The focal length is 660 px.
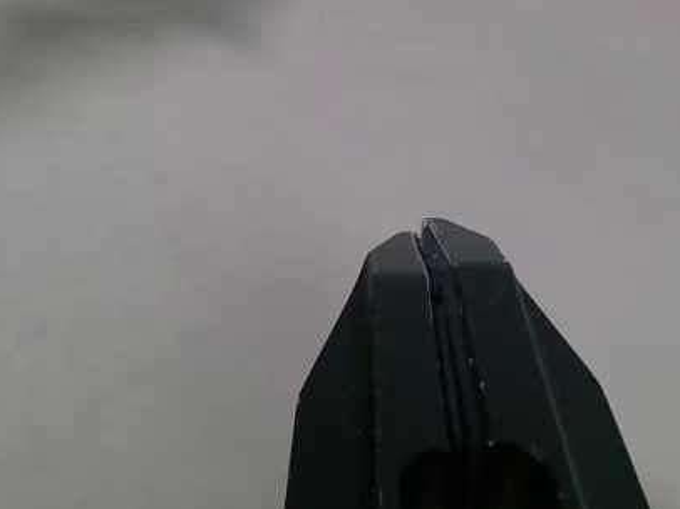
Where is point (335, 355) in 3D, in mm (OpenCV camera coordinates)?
(0, 10, 70)

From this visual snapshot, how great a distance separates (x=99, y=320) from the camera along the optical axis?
8.52 inches

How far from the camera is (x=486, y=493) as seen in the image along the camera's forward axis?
2.45 inches

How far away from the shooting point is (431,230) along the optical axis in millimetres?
88

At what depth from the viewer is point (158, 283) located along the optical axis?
229mm

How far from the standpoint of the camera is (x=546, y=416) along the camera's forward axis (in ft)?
0.202

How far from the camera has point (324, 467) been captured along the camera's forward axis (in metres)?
0.061

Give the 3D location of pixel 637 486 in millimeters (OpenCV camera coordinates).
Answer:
(27, 21, 59)

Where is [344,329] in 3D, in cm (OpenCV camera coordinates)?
(0.1, 0.8, 7.3)

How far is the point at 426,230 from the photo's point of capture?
9.0cm

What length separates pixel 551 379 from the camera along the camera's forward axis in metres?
0.065

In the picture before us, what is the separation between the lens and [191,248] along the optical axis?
244 mm
